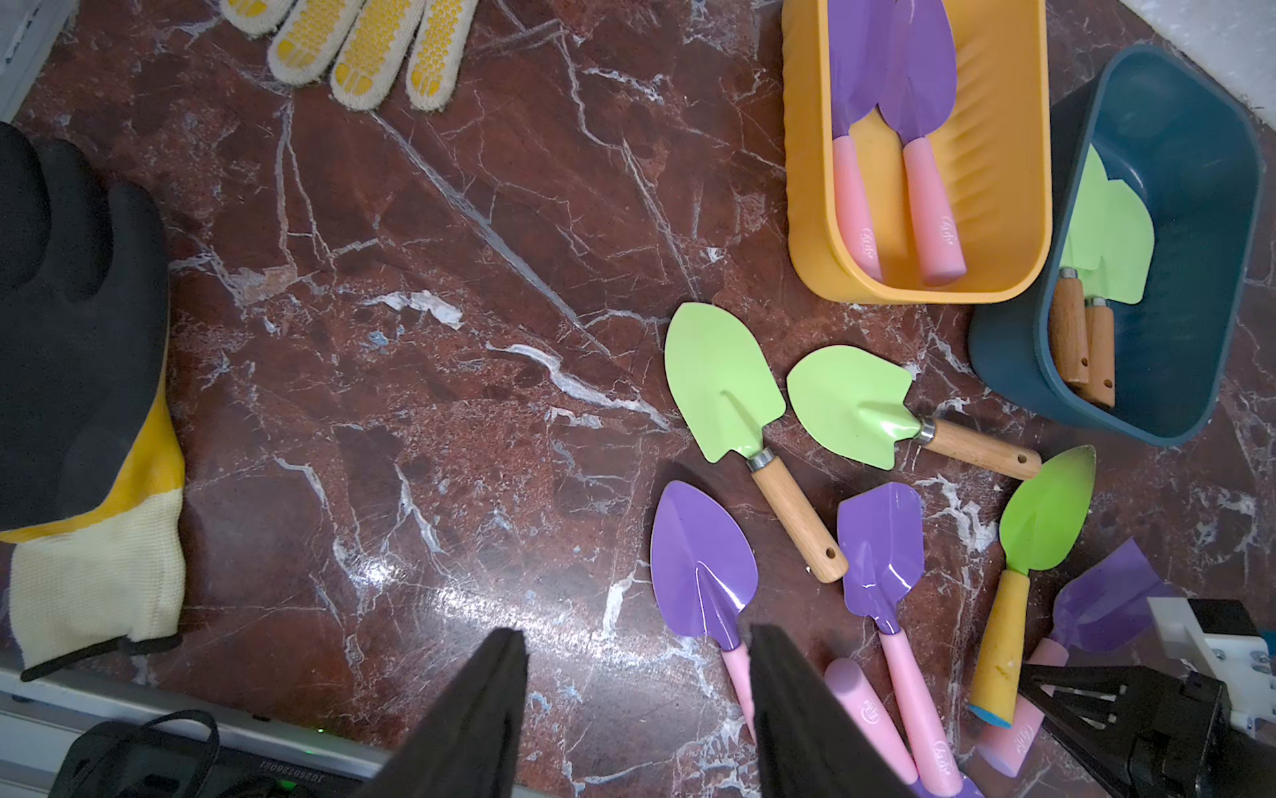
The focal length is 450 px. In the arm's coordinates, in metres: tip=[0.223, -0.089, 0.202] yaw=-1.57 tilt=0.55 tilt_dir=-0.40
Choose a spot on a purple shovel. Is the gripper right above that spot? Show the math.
Purple shovel: pixel (702, 555)
Where the gripper would land: (564, 491)
Offset right in the image ≈ 0.090 m
Offset up in the image ≈ -0.041 m
Image right, in the arm's axes = (cos(yaw), sin(yaw)) = (cos(-1.57), sin(-1.57)) = (0.001, -1.000)
Image up, in the arm's axes = (-sin(yaw), cos(yaw)) = (1.000, 0.001)
Move = offset right × image right + offset up × image up = 0.090 × (0.001, -1.000) + (-0.041) × (1.000, 0.001) = (-0.041, -0.090) m
Goal = tip + move = (0.223, -0.089) + (-0.041, -0.090) = (0.182, -0.179) m
Distance to move = √((-0.041)² + (-0.090)²) = 0.099 m
Lined up (within 0.02 m)? 0.099 ≥ 0.02, so no
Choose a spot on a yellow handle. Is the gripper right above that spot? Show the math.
Yellow handle: pixel (994, 688)
Where the gripper would land: (564, 491)
Offset right in the image ≈ 0.296 m
Offset up in the image ≈ -0.134 m
Image right, in the arm's axes = (cos(yaw), sin(yaw)) = (cos(-1.57), sin(-1.57)) = (0.001, -1.000)
Image up, in the arm's axes = (-sin(yaw), cos(yaw)) = (1.000, 0.001)
Move = offset right × image right + offset up × image up = 0.296 × (0.001, -1.000) + (-0.134) × (1.000, 0.001) = (-0.134, -0.296) m
Goal = tip + move = (0.223, -0.089) + (-0.134, -0.296) = (0.089, -0.385) m
Distance to move = √((-0.134)² + (-0.296)²) = 0.325 m
Lined up (within 0.02 m)? 0.325 ≥ 0.02, so no
